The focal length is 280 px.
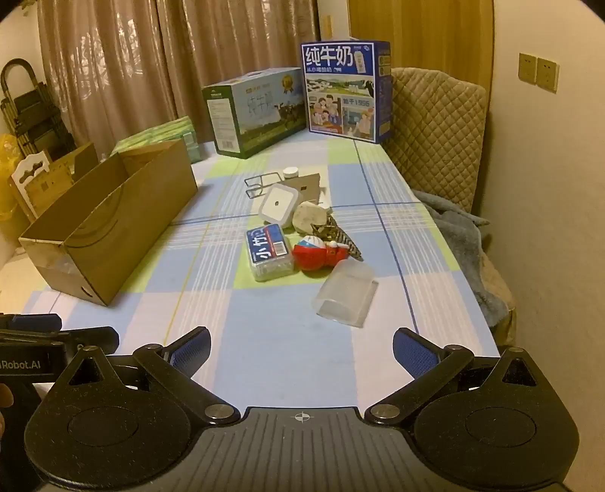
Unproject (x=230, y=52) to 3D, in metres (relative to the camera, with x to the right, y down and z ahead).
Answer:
(-0.407, -1.178, 1.243)

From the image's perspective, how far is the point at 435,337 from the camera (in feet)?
0.92

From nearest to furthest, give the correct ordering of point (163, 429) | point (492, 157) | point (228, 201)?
point (163, 429) < point (228, 201) < point (492, 157)

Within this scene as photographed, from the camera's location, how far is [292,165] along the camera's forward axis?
626mm

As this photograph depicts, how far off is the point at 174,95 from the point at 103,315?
4.916ft

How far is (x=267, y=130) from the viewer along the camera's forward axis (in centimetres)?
70.0

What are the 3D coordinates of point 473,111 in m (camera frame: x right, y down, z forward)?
(0.545, -0.475, 0.684)

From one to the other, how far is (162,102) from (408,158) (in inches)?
59.08

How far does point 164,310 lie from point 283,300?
0.540 feet

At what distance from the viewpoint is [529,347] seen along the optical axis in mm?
672

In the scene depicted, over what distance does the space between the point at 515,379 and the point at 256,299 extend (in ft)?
1.02

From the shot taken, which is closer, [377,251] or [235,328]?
[235,328]

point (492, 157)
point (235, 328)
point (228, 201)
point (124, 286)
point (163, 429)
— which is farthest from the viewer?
point (492, 157)

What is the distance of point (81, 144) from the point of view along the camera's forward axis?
147.7 centimetres

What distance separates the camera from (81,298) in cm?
36.9

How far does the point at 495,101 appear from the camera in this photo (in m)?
0.68

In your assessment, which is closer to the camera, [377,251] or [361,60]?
[377,251]

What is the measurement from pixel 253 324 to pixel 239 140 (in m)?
0.51

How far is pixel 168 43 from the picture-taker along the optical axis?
3.542 feet

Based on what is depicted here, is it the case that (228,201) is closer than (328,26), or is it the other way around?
(228,201)

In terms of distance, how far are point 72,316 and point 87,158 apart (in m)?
1.14

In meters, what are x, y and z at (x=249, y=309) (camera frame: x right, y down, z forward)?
(-0.064, 0.059, 0.340)

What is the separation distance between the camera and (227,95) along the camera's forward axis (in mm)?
572
